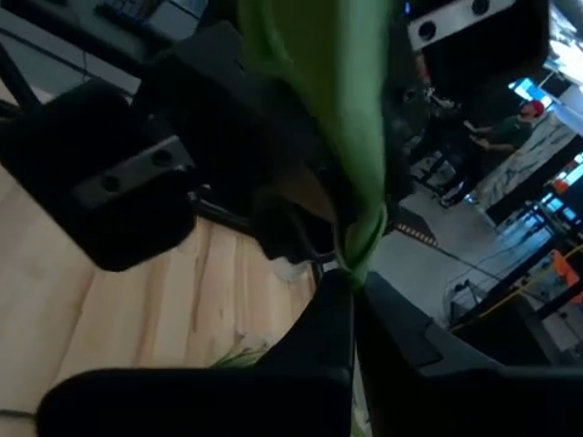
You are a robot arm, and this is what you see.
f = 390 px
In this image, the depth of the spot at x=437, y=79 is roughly 15.5 cm.
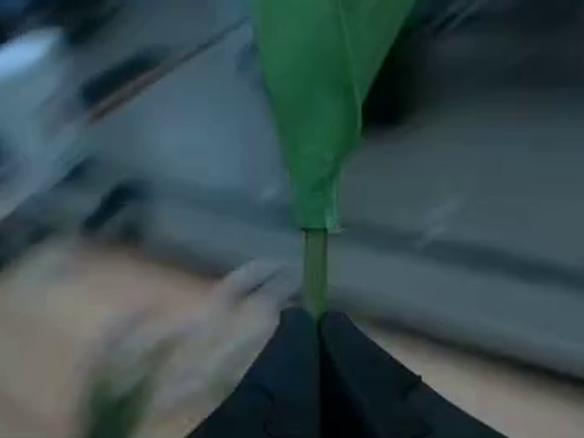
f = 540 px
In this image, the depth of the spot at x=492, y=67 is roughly 279.4 cm.
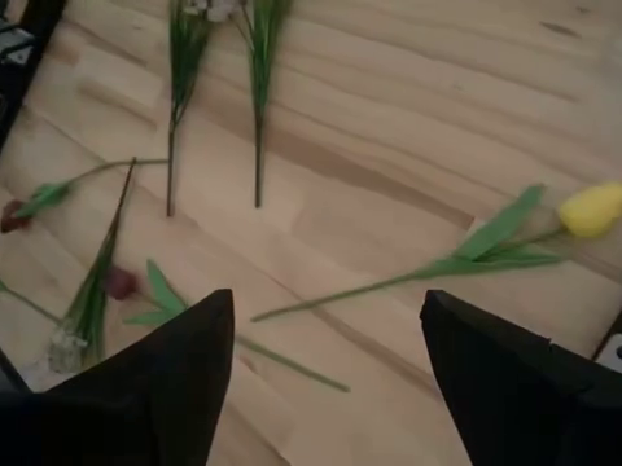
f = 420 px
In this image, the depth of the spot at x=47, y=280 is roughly 58.8 cm.
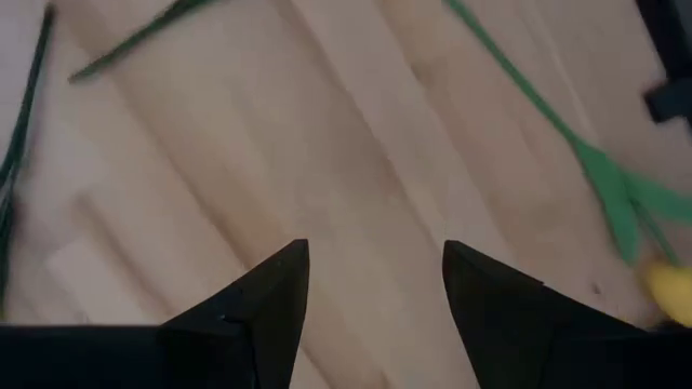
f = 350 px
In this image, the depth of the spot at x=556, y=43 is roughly 23.6 cm.
